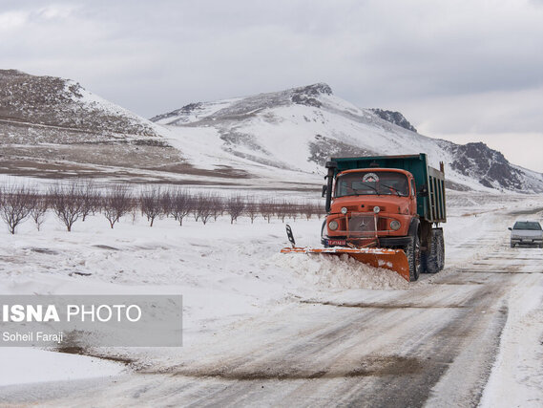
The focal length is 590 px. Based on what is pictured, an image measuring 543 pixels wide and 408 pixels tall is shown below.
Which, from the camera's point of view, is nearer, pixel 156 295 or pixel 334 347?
pixel 334 347

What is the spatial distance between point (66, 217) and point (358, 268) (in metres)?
11.7

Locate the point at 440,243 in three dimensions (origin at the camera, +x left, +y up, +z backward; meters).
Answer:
(-5.07, -1.17, -17.57)

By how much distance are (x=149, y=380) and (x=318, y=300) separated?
5577 millimetres

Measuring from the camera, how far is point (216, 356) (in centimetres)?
703

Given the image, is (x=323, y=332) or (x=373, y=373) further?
(x=323, y=332)

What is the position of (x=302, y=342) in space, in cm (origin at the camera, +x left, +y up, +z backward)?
(-42, -182, -773)

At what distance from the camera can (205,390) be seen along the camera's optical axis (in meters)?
5.72

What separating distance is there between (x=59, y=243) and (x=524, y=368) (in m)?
10.8

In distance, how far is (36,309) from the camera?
835 centimetres

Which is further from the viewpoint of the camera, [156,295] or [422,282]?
[422,282]

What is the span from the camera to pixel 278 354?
7129mm

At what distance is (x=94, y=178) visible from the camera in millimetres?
73627

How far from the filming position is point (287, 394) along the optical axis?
5593 mm

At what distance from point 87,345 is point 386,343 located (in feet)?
12.6

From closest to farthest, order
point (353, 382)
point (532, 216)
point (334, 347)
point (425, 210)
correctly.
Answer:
point (353, 382), point (334, 347), point (425, 210), point (532, 216)

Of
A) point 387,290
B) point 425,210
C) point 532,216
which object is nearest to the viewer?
point 387,290

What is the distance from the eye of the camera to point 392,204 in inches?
550

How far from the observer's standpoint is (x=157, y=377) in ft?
20.2

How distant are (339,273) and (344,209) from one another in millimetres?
1688

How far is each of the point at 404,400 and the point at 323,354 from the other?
1.85 m

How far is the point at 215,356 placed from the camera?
7.04 meters

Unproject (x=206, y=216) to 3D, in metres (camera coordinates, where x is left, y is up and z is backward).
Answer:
(3.36, -0.64, -30.43)
